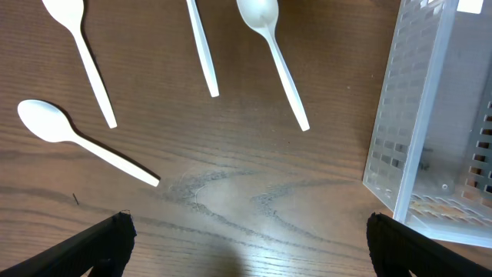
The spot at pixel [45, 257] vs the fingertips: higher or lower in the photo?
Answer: In the photo, the spot at pixel [45, 257] appears lower than the fingertips.
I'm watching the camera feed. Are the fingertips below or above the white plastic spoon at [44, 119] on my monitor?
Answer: The fingertips appear below the white plastic spoon at [44, 119] in the 2D image.
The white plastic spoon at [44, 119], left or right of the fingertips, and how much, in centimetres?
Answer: 21.6 centimetres left or so.
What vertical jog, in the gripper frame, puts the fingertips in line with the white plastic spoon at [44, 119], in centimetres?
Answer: Go 2.5 centimetres down.
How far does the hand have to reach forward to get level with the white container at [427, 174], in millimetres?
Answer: The white container at [427, 174] is 154 millimetres ahead.
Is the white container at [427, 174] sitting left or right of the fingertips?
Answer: Right, as far as I can tell.
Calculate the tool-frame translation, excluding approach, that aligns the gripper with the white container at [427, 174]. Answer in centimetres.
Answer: The gripper should go 19.6 centimetres right and 8.0 centimetres down.
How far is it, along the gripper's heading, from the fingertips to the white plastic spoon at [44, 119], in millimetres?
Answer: Still 175 millimetres.
